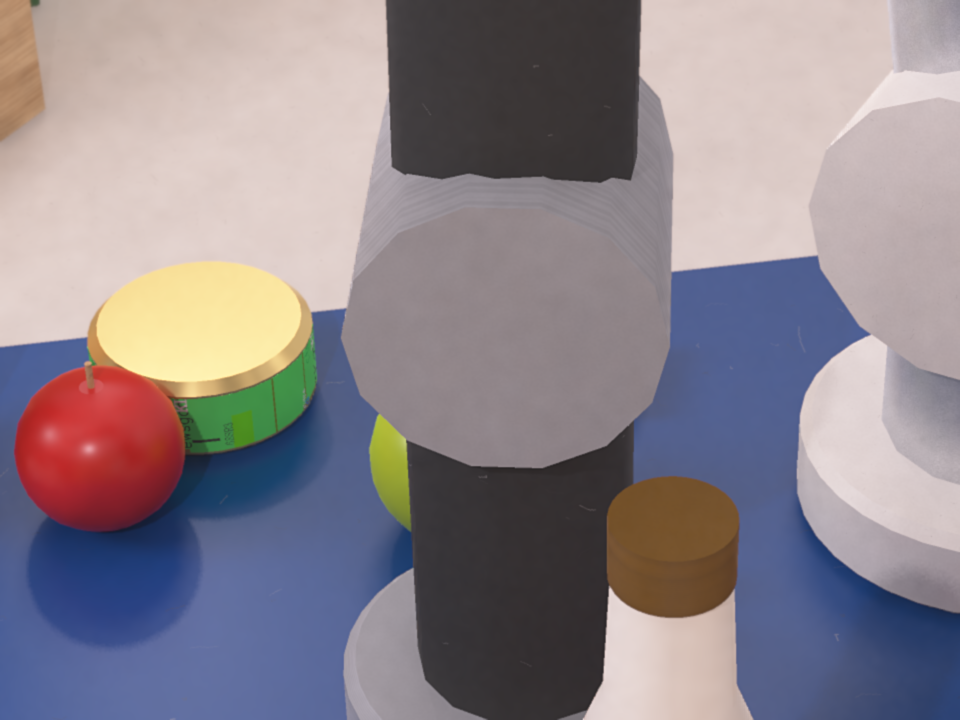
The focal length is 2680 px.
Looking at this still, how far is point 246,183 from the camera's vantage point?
7.952 feet

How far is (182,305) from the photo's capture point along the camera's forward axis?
1.02 m

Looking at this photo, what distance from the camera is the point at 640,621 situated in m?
0.61

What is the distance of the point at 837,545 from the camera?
936 millimetres

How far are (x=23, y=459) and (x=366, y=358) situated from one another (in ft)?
0.82

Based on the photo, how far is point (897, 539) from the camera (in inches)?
35.82

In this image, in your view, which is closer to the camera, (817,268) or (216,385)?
(216,385)

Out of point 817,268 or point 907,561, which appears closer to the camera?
point 907,561

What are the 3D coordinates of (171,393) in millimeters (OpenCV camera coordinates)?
(-113, 12, 980)

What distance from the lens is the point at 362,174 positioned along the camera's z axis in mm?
2431

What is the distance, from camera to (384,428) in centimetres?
93.4

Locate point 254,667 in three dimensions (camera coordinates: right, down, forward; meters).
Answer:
(-0.076, 0.104, 0.909)

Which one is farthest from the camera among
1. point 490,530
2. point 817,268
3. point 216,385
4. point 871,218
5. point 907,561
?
point 817,268

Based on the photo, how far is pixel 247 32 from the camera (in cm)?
264.2

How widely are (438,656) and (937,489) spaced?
0.20 m

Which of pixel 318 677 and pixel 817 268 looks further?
pixel 817 268

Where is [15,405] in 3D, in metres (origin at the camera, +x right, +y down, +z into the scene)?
(-0.178, 0.017, 1.029)

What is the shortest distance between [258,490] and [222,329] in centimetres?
6.5

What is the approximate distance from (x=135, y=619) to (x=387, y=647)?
0.11 metres

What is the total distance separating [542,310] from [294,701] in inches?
9.04

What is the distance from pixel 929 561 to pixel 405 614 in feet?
0.59

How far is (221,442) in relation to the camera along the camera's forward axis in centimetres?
99.3

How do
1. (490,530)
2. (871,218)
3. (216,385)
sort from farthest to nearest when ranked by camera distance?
(216,385) → (871,218) → (490,530)
